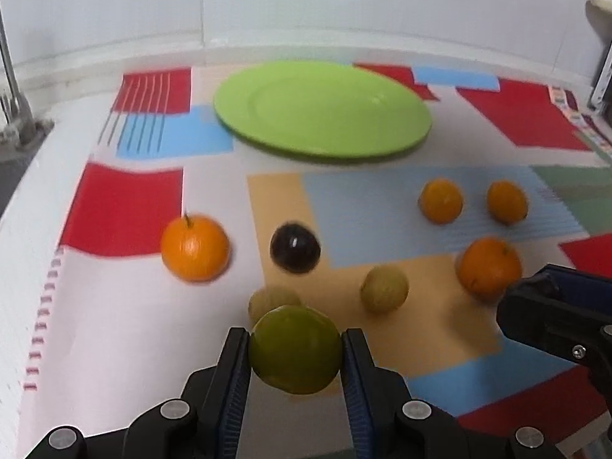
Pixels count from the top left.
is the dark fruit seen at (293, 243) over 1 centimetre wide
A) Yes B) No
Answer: A
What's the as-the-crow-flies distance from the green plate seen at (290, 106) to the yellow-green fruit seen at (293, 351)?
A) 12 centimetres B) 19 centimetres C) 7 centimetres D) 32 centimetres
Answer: D
